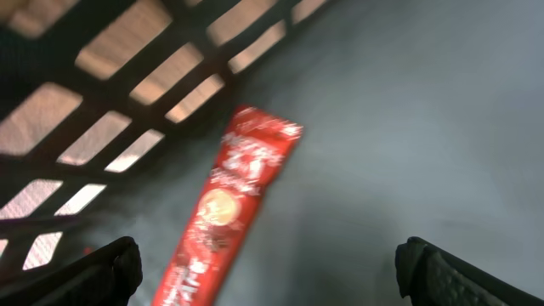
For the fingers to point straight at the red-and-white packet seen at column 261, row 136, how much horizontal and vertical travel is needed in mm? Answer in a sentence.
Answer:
The move is 5 millimeters to the left and 20 millimeters up.
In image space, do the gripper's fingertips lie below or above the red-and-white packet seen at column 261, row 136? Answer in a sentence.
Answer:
The gripper's fingertips appear below the red-and-white packet seen at column 261, row 136 in the frame.
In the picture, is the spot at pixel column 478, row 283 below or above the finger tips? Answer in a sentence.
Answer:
In the picture, the spot at pixel column 478, row 283 is below the finger tips.
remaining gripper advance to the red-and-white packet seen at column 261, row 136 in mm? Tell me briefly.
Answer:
Roughly 56 millimeters ahead of the tips.
